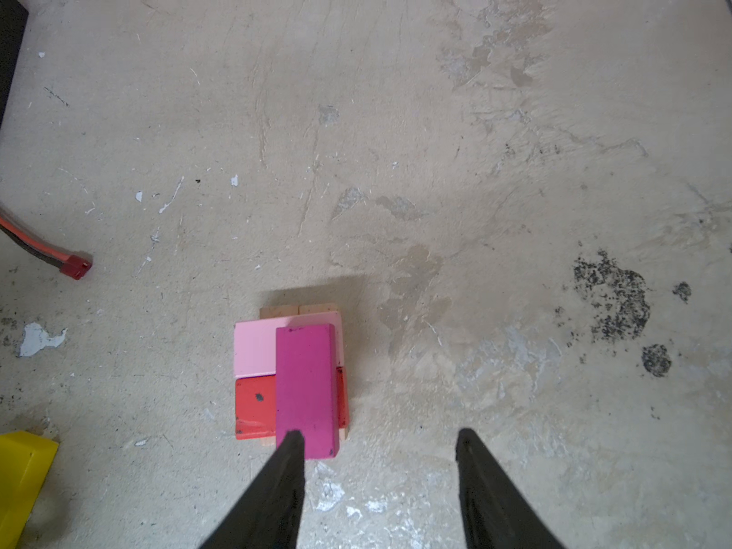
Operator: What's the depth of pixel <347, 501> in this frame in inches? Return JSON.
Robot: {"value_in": 7.2}
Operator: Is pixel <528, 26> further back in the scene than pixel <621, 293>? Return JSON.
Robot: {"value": true}
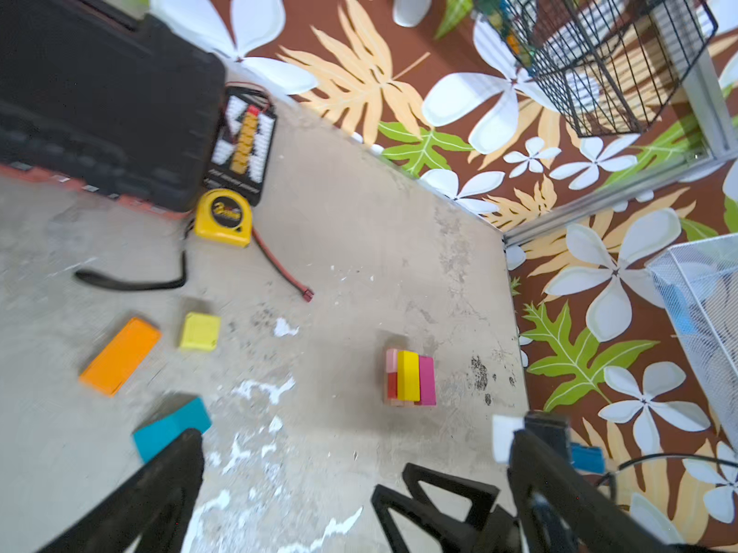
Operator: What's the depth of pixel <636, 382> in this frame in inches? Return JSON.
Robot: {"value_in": 23.3}
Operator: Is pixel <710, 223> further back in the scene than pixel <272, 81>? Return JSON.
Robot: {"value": true}
